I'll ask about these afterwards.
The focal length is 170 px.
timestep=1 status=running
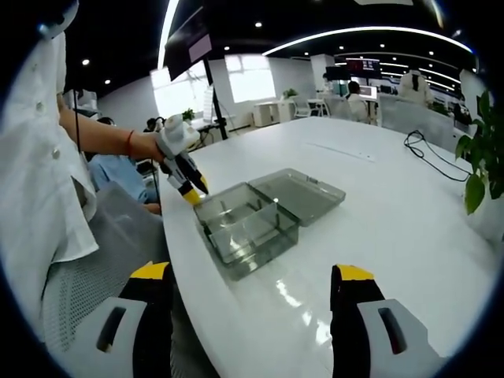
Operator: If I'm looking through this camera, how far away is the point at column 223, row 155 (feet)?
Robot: ~2 feet.
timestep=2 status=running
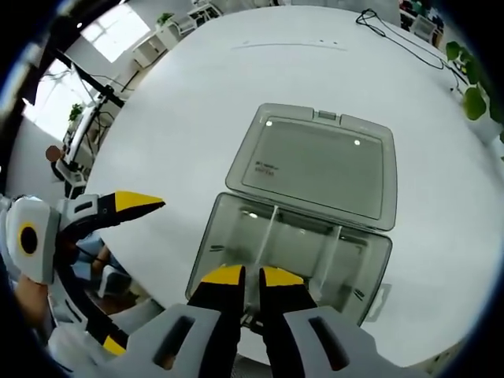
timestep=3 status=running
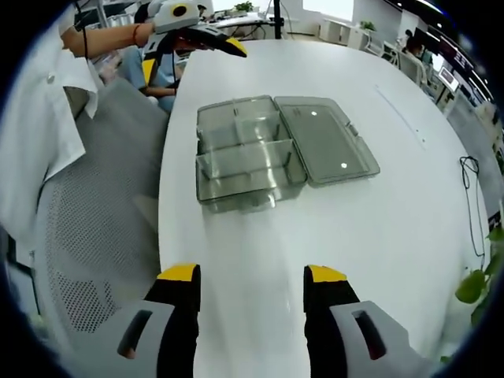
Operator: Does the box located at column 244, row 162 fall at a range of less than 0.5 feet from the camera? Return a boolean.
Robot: False
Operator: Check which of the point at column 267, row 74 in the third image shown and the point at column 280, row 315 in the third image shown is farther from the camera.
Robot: The point at column 267, row 74 in the third image shown.
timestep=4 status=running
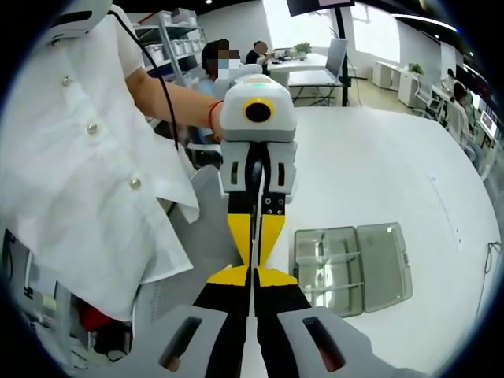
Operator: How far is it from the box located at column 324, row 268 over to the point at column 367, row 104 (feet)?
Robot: ~11 feet.
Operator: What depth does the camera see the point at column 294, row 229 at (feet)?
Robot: ~1 foot.
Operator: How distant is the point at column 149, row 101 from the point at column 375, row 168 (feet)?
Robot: ~2 feet.
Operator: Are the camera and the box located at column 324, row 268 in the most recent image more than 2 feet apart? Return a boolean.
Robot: False
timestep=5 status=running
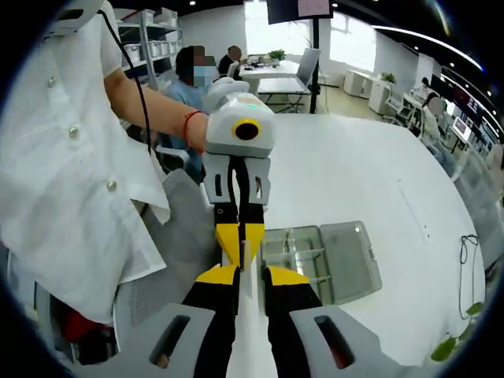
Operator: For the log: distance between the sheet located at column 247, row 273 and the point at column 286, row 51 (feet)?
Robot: ~16 feet.
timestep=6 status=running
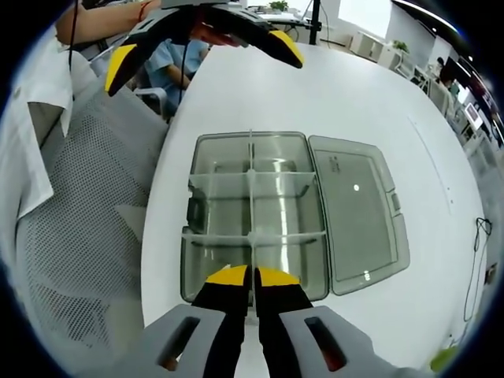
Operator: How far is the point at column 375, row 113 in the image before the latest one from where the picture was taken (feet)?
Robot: ~9 feet.
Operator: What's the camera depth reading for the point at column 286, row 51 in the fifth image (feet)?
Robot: ~10 feet.
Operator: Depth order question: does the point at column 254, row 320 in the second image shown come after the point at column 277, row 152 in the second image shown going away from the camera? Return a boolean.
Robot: False
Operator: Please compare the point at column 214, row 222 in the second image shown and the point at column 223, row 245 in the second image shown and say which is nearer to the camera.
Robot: The point at column 214, row 222 in the second image shown.
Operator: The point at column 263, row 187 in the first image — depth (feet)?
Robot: ~1 foot.
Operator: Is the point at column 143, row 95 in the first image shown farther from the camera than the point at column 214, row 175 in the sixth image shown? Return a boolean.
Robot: True
